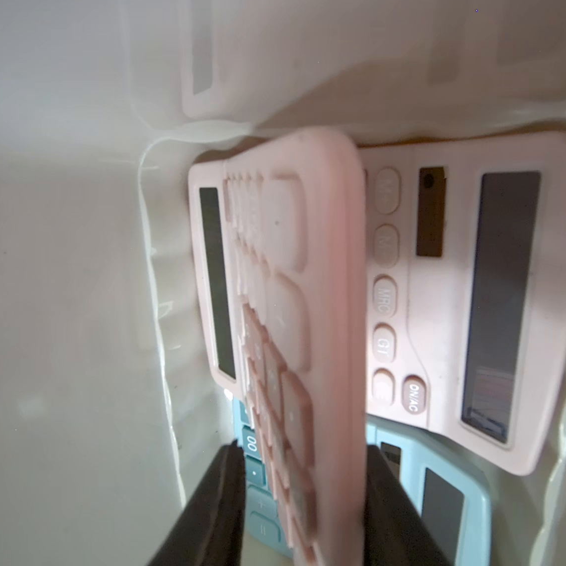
Question: Looking at the wrist camera feed, what's the up/down separation between the calculator at column 325, row 286 and the gripper's pointing line?
Answer: up by 2.2 inches

